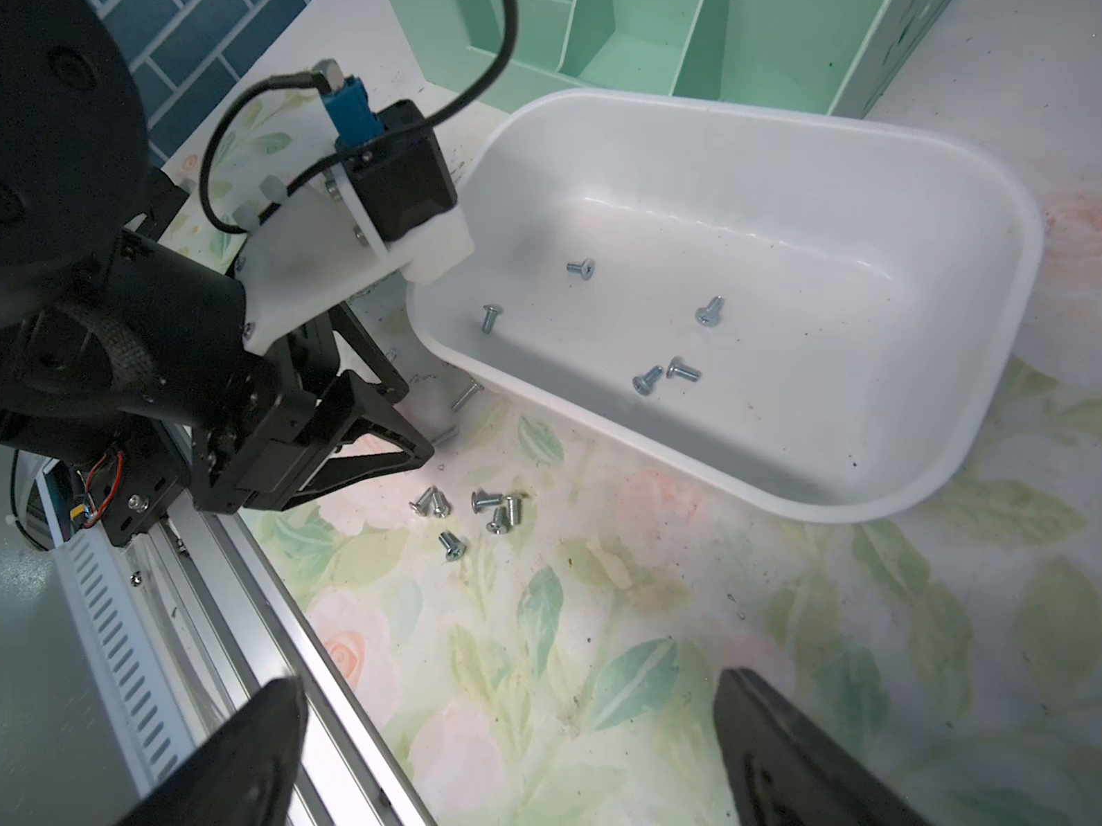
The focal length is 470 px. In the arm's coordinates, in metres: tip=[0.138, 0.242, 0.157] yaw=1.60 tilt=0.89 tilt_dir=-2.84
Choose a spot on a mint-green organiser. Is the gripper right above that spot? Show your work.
Mint-green organiser: at (779, 51)
Going straight down, the gripper lands at: (596, 654)
Error right in the picture: about 0.127 m
Error up in the picture: about 0.288 m
Picture right, in the arm's axes = (cos(yaw), sin(yaw)) = (cos(1.60), sin(1.60)) = (-0.029, 1.000)
Picture up, in the arm's axes = (-sin(yaw), cos(yaw)) = (-1.000, -0.029)
Move = error right * picture right + error up * picture up = 0.127 * (-0.029, 1.000) + 0.288 * (-1.000, -0.029) = (-0.292, 0.119) m
Target = tip + move = (0.138, 0.242) + (-0.292, 0.119) = (-0.154, 0.361) m
Distance to move = sqrt((-0.292)^2 + 0.119^2) = 0.315 m
Lined up (within 0.02 m)? 0.315 >= 0.02, so no
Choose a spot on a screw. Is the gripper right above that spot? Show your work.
Screw: at (650, 377)
Going straight down, the gripper lands at: (596, 654)
Error right in the picture: about 0.040 m
Error up in the picture: about 0.131 m
Picture right, in the arm's axes = (cos(yaw), sin(yaw)) = (cos(1.60), sin(1.60)) = (-0.029, 1.000)
Picture up, in the arm's axes = (-sin(yaw), cos(yaw)) = (-1.000, -0.029)
Move = error right * picture right + error up * picture up = 0.040 * (-0.029, 1.000) + 0.131 * (-1.000, -0.029) = (-0.132, 0.036) m
Target = tip + move = (0.138, 0.242) + (-0.132, 0.036) = (0.006, 0.278) m
Distance to move = sqrt((-0.132)^2 + 0.036^2) = 0.137 m
Lined up (within 0.02 m)? 0.137 >= 0.02, so no
